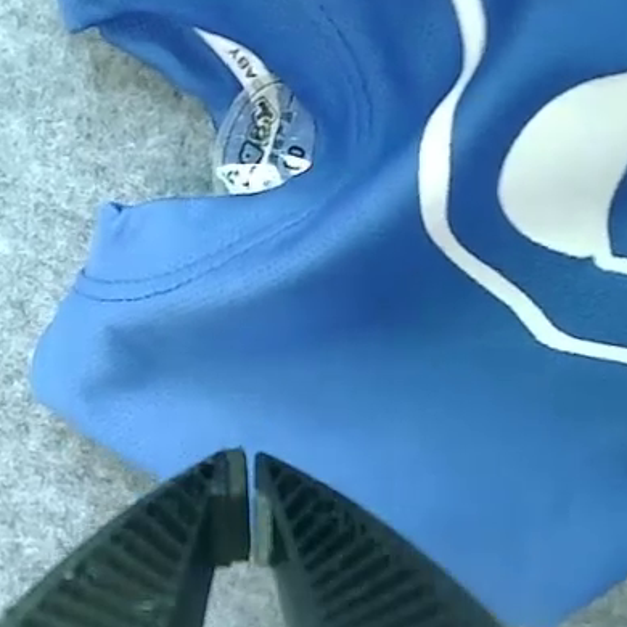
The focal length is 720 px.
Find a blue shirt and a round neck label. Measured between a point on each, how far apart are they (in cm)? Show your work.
Blue shirt: at (513, 320), depth ≈ 15.5 cm
Round neck label: at (267, 132), depth ≈ 17.6 cm
Offset across the image ≈ 7.1 cm
Depth offset = 17.6 - 15.5 = 2.1 cm
Total distance = √(offset across the image² + depth offset²) = √(7.1² + 2.1²) = 7.4 cm
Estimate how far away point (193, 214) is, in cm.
16.6
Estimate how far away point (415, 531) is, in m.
0.179
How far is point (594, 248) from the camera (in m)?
0.143
